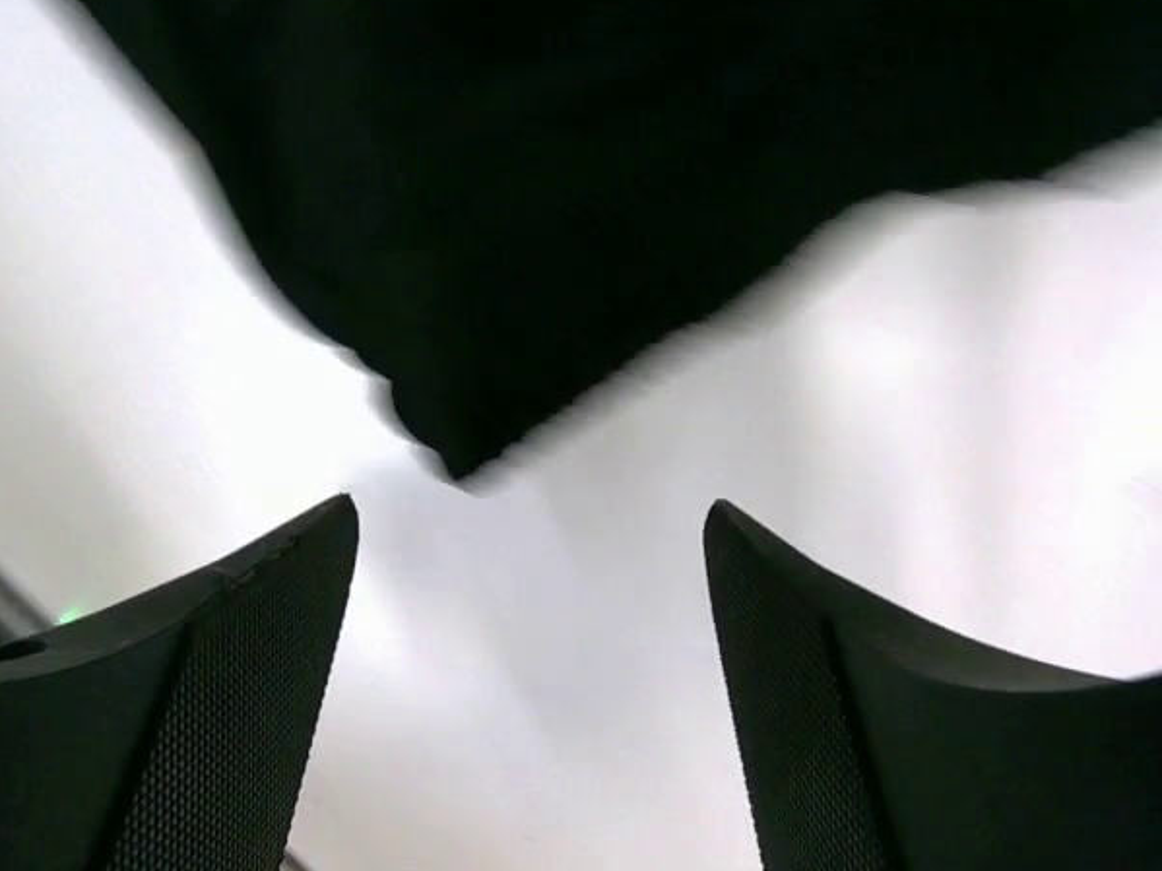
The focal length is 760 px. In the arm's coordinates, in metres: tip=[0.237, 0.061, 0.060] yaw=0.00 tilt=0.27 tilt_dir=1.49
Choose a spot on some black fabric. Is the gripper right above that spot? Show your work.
Black fabric: pixel (505, 167)
Where the gripper would land: (532, 360)
Error right in the image ~ -0.005 m
Error up in the image ~ 0.050 m
Image right, in the arm's axes = (cos(yaw), sin(yaw)) = (cos(0.00), sin(0.00)) = (1.000, 0.000)
Image up, in the arm's axes = (-sin(yaw), cos(yaw)) = (0.000, 1.000)
Move = error right * image right + error up * image up = -0.005 * (1.000, 0.000) + 0.050 * (0.000, 1.000) = (-0.005, 0.050) m
Goal = tip + move = (0.237, 0.061) + (-0.005, 0.050) = (0.232, 0.111) m
Length of the move = sqrt((-0.005)**2 + 0.050**2) = 0.050 m
Lined up (within 0.02 m)? 0.050 >= 0.02, so no
